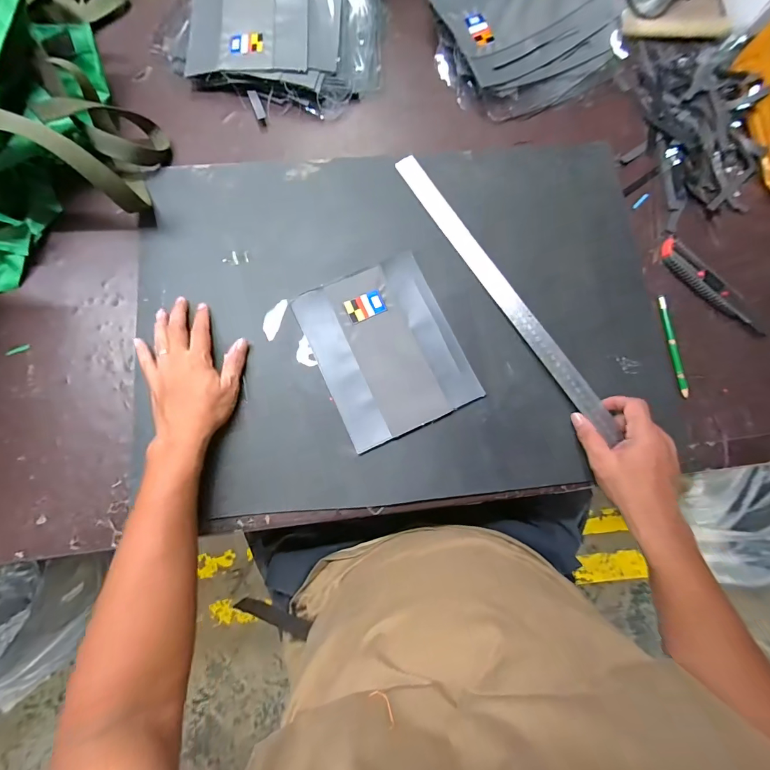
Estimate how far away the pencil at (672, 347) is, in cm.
48.0
